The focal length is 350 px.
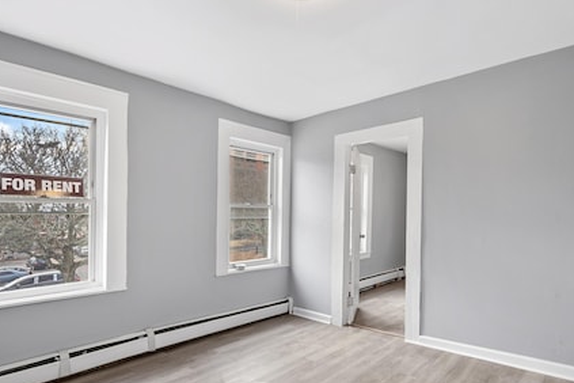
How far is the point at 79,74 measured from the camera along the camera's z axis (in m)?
3.07

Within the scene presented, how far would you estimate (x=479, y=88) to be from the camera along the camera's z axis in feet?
9.50

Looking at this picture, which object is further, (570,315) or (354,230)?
(354,230)

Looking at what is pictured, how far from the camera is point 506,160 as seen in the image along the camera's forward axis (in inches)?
107

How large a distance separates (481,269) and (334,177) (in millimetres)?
1895

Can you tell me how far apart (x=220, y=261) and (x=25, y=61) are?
2.29 m

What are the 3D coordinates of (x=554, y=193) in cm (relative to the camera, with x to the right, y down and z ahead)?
(211, 1, 243)

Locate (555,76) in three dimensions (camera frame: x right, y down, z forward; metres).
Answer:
(2.13, -0.91, 2.46)

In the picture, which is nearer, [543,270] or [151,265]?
[543,270]

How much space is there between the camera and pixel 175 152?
3.60 meters

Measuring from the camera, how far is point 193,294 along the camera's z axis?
12.0 ft

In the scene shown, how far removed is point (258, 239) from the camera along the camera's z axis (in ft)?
14.5

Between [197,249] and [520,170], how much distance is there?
314cm

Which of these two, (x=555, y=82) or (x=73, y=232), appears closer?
(x=555, y=82)

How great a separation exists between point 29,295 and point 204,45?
2.28 m

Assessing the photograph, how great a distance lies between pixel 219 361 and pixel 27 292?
1521 mm

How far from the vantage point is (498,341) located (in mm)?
2665

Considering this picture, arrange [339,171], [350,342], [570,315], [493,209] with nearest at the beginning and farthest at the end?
[570,315], [493,209], [350,342], [339,171]

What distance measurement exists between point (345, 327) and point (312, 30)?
3.03m

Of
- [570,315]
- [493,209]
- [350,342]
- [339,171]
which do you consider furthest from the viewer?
[339,171]

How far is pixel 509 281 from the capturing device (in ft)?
8.62

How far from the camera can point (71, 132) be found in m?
3.15

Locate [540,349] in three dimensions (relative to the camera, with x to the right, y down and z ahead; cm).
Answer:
(202, 126, 243)
